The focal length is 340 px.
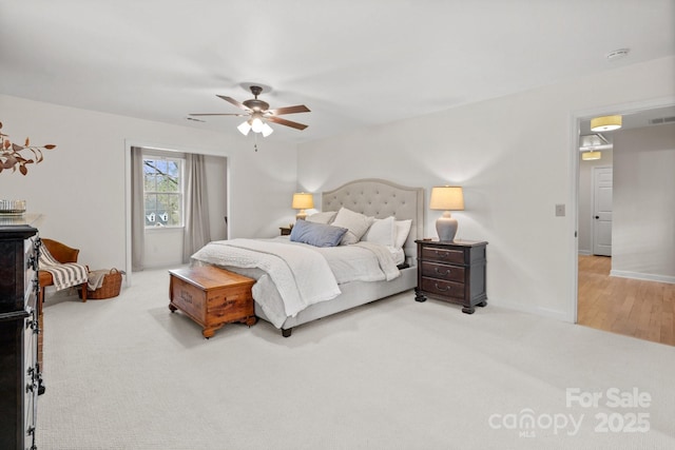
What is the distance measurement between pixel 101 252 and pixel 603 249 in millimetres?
9528

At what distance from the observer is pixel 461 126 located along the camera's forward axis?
4.23m

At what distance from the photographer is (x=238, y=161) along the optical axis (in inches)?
237

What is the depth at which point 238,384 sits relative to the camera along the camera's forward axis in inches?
88.7

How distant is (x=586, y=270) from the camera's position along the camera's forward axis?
238 inches

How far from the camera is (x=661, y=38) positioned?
8.32 ft

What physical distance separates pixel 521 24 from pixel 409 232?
2.79 metres

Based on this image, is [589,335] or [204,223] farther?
[204,223]

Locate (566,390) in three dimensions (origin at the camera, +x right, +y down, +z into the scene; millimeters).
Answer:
(1470, 1061, 2180)

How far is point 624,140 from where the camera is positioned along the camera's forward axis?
5.64 metres

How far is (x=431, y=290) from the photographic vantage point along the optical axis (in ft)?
13.2

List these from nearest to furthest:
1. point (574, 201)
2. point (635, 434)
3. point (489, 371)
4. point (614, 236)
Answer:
point (635, 434), point (489, 371), point (574, 201), point (614, 236)

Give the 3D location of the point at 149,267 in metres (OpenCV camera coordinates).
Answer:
(-3.50, 0.78, 6.32)

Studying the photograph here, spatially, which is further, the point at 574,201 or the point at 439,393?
the point at 574,201

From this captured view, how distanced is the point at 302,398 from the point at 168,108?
390cm

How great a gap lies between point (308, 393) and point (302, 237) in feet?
8.20

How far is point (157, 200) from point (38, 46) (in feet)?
13.5

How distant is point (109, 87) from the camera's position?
3.61 meters

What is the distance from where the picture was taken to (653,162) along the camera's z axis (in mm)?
5352

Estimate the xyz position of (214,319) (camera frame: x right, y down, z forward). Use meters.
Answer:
(-1.09, 0.84, 3.01)

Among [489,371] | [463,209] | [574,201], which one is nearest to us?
[489,371]

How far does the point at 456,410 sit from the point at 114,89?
4.32 meters

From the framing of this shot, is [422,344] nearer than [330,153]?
Yes
